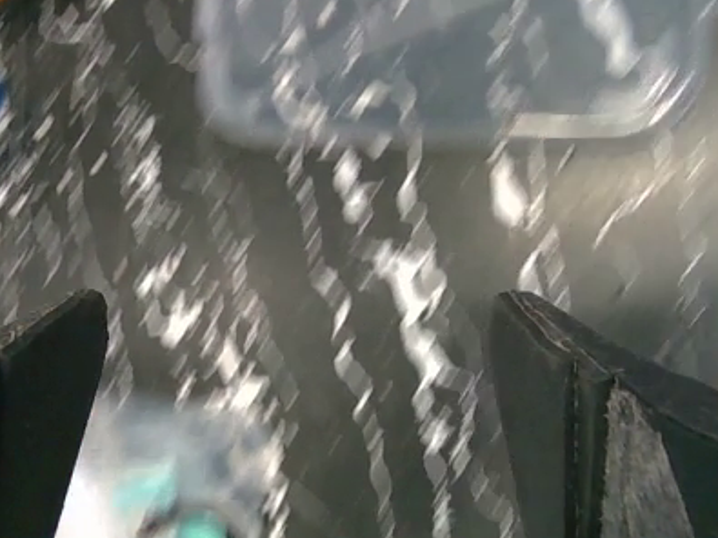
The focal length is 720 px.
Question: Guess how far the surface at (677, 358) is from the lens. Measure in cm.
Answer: 27.7 cm from the camera.

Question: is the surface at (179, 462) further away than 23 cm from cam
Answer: Yep.

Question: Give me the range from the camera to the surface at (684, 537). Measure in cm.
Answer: Its depth is about 7.4 cm.

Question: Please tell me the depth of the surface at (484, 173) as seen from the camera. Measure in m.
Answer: Roughly 0.304 m from the viewpoint.

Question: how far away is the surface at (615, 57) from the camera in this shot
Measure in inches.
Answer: Looks like 11.1 in.

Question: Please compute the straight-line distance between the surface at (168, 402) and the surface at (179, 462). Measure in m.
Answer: Looks like 0.031 m.

